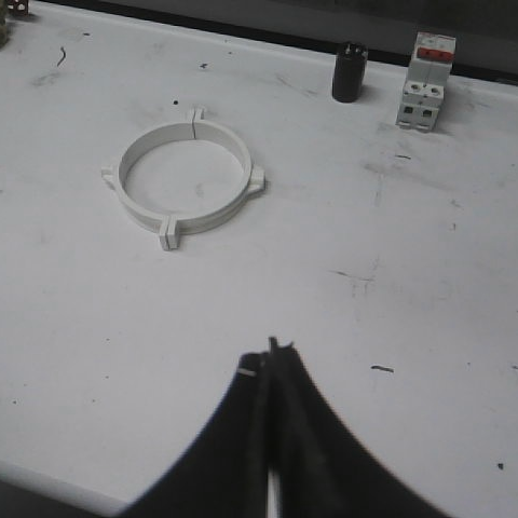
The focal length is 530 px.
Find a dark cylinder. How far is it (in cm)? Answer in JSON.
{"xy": [350, 64], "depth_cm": 51.3}
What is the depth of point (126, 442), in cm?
35.3
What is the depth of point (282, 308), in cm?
41.2
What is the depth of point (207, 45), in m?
0.603
